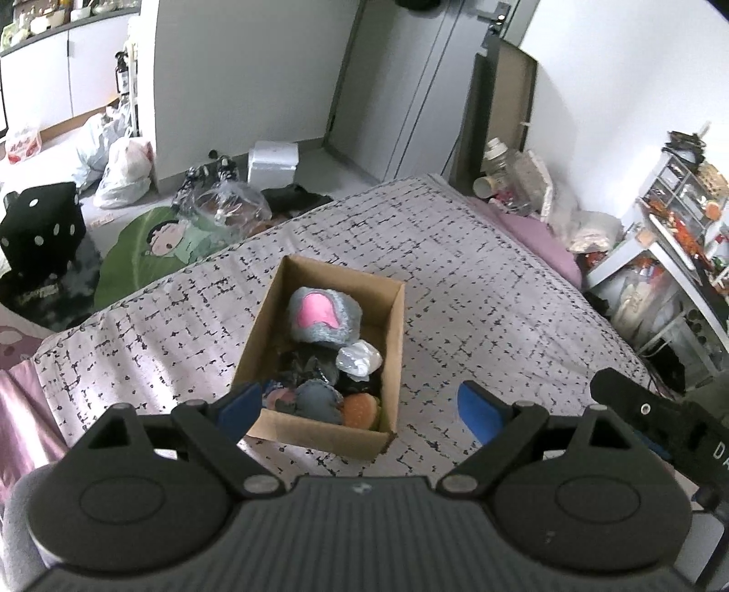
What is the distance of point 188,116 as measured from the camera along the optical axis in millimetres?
1038

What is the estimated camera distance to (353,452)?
12.62 inches

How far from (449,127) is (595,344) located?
1.012 metres

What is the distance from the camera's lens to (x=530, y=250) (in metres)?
0.737

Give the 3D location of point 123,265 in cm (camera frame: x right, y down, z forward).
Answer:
(-79.7, -13.1, 92.8)

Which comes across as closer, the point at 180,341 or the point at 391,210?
the point at 180,341

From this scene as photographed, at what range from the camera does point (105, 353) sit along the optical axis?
0.331m

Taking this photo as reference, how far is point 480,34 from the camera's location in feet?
2.901

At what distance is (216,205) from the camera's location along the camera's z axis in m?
1.067

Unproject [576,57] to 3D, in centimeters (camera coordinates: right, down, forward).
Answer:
(69.3, -79.7, 70.4)

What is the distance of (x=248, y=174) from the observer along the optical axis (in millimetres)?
1252

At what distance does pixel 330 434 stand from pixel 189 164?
1350 mm

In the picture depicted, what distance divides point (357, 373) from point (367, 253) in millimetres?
250

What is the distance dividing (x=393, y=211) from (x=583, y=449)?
2.048 feet

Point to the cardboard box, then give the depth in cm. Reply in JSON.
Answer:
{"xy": [318, 437], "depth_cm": 29.7}

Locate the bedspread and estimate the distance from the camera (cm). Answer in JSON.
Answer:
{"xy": [479, 273], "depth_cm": 59.9}

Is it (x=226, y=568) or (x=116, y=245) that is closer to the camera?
(x=226, y=568)

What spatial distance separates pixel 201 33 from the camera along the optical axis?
0.801 m
